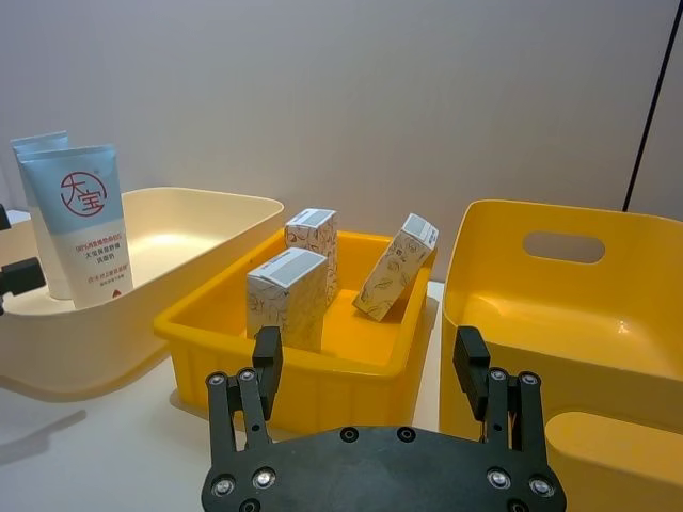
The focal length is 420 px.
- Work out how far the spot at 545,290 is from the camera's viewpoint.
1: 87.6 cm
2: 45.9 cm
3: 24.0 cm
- 2
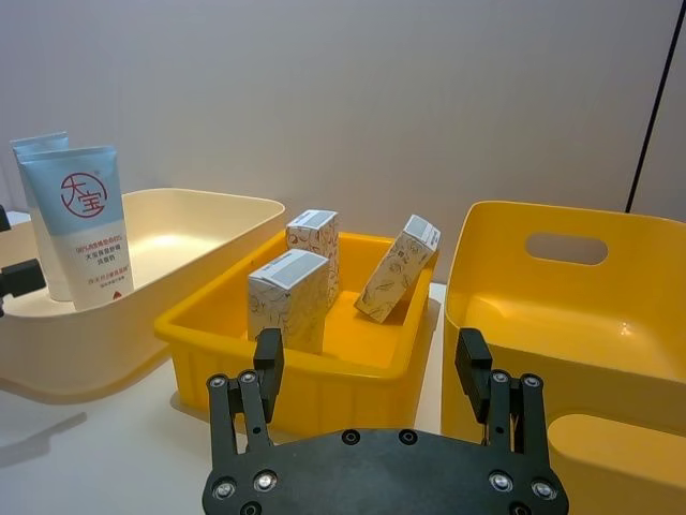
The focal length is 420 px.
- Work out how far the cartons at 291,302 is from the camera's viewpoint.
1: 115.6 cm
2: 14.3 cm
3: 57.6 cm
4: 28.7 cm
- 4
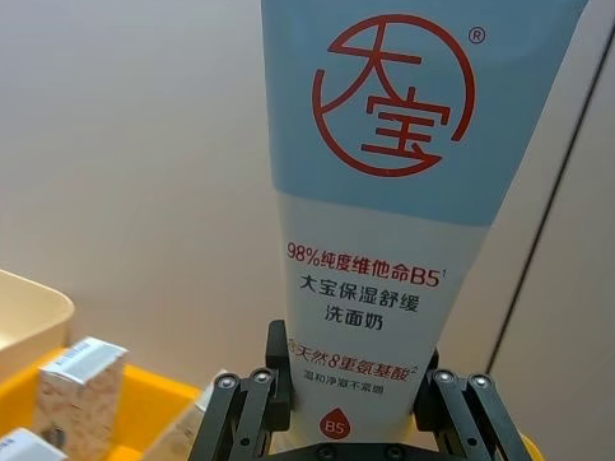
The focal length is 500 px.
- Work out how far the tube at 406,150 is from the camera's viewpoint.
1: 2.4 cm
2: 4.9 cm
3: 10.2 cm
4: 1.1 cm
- 3
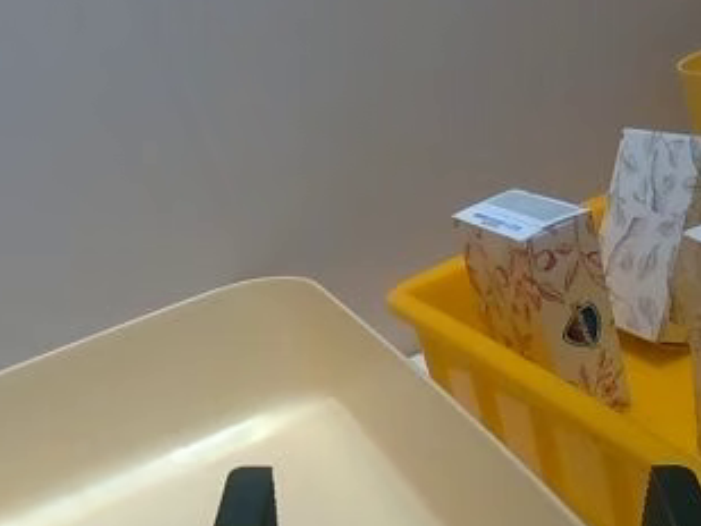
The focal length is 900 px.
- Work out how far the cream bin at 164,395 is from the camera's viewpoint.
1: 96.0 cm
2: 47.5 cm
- 2
